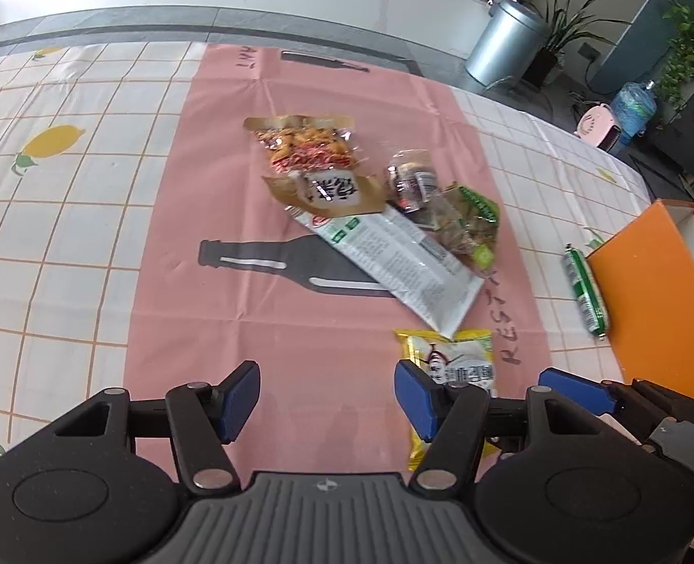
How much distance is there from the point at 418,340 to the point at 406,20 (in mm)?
1588

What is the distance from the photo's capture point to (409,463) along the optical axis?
198 mm

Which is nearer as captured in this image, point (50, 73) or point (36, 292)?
point (36, 292)

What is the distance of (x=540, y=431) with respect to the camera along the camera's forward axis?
0.071 meters

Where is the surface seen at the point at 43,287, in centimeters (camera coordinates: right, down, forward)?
(-18.1, 0.4, 17.5)

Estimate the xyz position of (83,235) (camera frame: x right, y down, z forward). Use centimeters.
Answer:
(-16.6, -2.9, 19.8)

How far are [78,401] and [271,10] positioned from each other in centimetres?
156.4

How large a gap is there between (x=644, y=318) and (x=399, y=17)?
1.539 metres

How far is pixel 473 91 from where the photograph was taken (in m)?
1.350

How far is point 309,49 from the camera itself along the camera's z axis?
3.744 ft

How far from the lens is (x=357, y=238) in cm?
25.1

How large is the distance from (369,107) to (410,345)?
233 millimetres

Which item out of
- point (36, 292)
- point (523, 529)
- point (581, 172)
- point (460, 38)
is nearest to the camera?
point (523, 529)

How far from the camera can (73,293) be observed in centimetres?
18.0

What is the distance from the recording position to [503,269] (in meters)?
0.293

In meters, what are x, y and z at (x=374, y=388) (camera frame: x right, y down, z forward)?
(0.016, 0.061, 0.213)

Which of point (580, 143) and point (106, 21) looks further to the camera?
point (106, 21)

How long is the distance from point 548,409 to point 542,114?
186.0cm

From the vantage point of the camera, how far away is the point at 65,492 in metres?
0.045

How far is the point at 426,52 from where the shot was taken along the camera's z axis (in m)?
1.404

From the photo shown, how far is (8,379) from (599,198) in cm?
62.7

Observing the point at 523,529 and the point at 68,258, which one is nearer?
the point at 523,529

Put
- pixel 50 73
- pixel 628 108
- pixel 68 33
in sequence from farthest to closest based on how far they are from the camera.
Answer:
pixel 628 108, pixel 68 33, pixel 50 73
